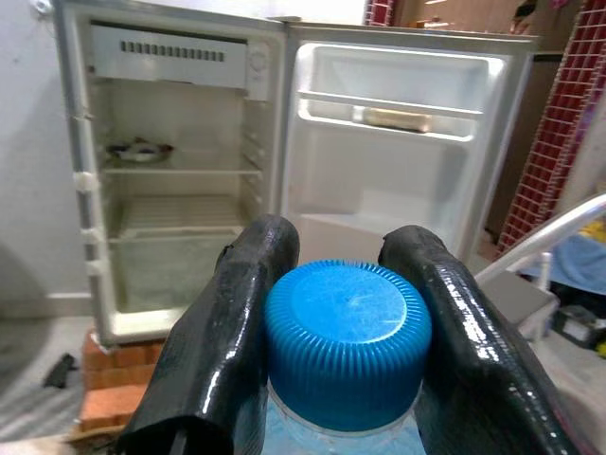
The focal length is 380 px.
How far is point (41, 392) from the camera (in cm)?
104.1
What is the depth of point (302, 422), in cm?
6.6
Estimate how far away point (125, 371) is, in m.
1.002
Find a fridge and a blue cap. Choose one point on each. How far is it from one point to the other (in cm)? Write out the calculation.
Fridge: at (358, 133), depth ≈ 72.8 cm
Blue cap: at (347, 322), depth ≈ 6.4 cm
Offset across the image ≈ 21.2 cm
Depth offset = 72.8 − 6.4 = 66.4 cm
Distance = √(offset across the image² + depth offset²) = √(21.2² + 66.4²) = 69.7 cm
